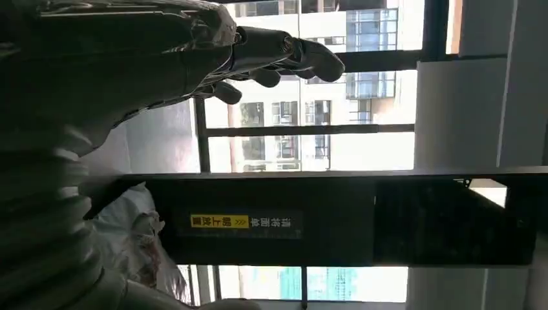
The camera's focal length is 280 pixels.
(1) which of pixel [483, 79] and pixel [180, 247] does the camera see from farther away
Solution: pixel [483, 79]
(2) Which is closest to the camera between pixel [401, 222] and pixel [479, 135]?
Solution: pixel [401, 222]
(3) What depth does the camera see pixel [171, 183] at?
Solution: 42.7cm
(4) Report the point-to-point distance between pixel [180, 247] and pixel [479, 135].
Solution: 228.0cm
